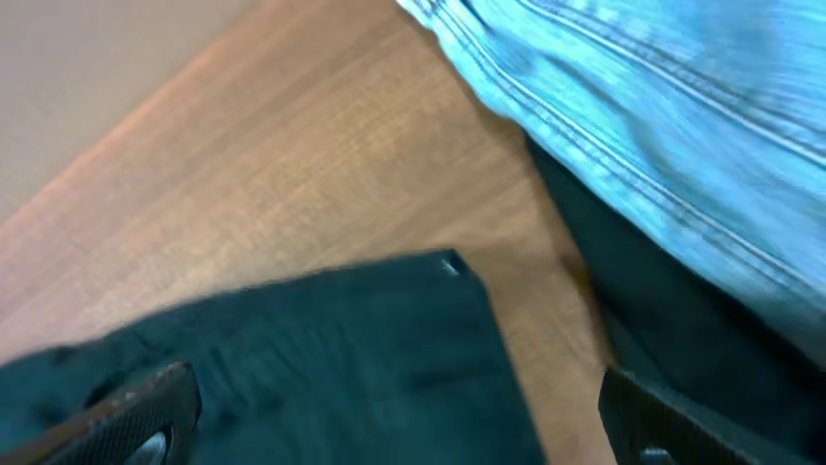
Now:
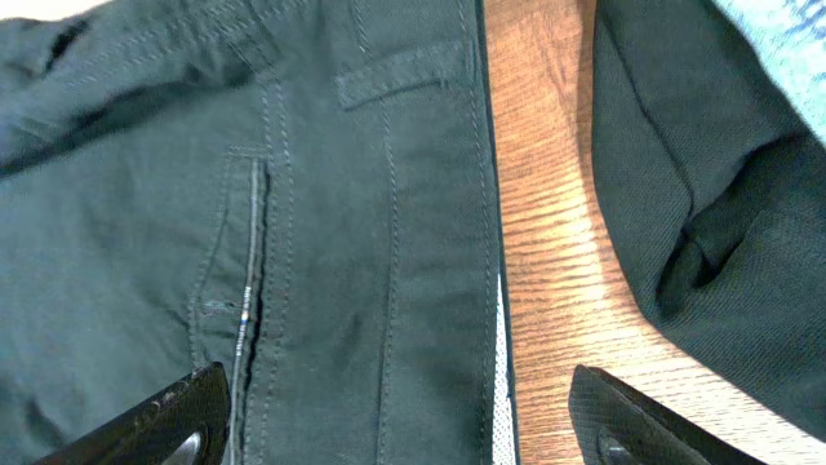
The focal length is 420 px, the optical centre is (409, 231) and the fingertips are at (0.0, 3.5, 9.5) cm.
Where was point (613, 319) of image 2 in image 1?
out of view
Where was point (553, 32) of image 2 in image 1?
[560, 310]
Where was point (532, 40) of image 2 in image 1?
[543, 320]
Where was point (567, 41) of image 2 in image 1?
[575, 318]
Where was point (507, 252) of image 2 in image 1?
out of view
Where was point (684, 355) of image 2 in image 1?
out of view
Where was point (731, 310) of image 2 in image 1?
out of view
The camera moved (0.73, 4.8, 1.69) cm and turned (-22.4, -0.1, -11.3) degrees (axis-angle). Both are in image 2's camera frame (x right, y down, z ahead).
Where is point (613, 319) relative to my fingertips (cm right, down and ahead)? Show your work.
In image 1: out of view, so can't triangulate
Depth by eye: about 13.9 cm
Right of the camera = (x - centre x) * depth / focal length = (613 - 409) * 13.9 / 420 = 6.8 cm
Down from the camera = (y - centre y) * depth / focal length = (319 - 231) * 13.9 / 420 = 2.9 cm
From the fingertips = (right, down, depth) - fingertips = (6.8, 2.9, 13.9) - (0.0, 3.5, 9.5) = (6.8, -0.6, 4.4) cm
If I closed now, would that point be between the fingertips? no
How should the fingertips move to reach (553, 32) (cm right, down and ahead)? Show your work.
In image 1: (560, 310)
Lens distortion: small
Corrected for the turn = (560, 310) rotated by (22.4, 0.1, 11.3) degrees = (557, 173)
Disparity in y = 173 - 32 = 141 px
Pixels from centre = 173 - 231 = -58 px
Depth = (focal length * move down - pixels from centre * move ahead) / disparity = (420 * 4.8 - (-58) * 1.69) / 141 = (2016 - (-98.02)) / 141 = 2114.02 / 141 = 15.0 cm
Right of the camera = (x - centre x) * depth / focal length = (553 - 409) * 15.0 / 420 = 5.1 cm
Down from the camera = (y - centre y) * depth / focal length = (32 - 231) * 15.0 / 420 = -7.1 cm
From the fingertips = (right, down, depth) - fingertips = (5.1, -7.1, 15.0) - (0.0, 3.5, 9.5) = (5.1, -10.6, 5.5) cm
If I closed now, would that point be between the fingertips? no
